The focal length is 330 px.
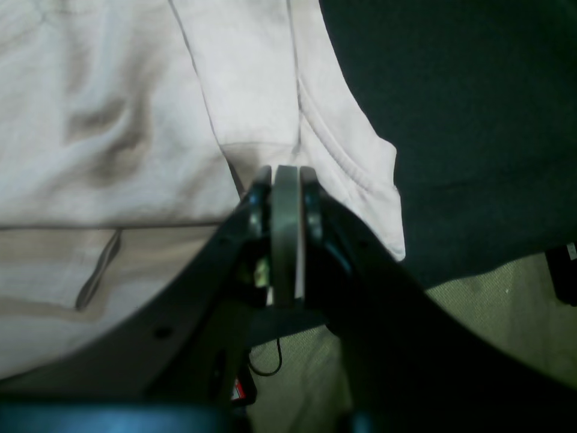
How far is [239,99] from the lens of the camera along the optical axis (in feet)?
0.593

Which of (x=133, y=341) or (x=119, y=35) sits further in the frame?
(x=119, y=35)

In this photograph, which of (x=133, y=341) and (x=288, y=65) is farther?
(x=288, y=65)

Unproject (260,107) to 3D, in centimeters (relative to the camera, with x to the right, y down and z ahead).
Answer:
(-1.5, -5.9, 18.0)

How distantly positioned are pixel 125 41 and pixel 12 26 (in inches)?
2.57

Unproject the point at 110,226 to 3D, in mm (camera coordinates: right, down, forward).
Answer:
(-100, 6, 186)

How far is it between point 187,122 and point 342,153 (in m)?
0.087

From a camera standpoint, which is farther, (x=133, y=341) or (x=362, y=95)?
(x=362, y=95)

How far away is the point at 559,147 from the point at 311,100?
0.148m

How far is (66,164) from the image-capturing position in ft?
0.596

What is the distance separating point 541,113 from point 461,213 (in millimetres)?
73

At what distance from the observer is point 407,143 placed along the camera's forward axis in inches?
7.40

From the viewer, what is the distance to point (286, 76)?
0.180 metres

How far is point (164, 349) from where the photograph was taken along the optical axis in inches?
2.11

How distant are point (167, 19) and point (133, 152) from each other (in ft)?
0.246

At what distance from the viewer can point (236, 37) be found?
0.589 ft

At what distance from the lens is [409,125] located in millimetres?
187

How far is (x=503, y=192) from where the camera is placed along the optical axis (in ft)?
0.628

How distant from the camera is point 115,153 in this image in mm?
182

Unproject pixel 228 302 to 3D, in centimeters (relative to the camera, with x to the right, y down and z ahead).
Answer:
(-1.3, 1.9, 7.3)
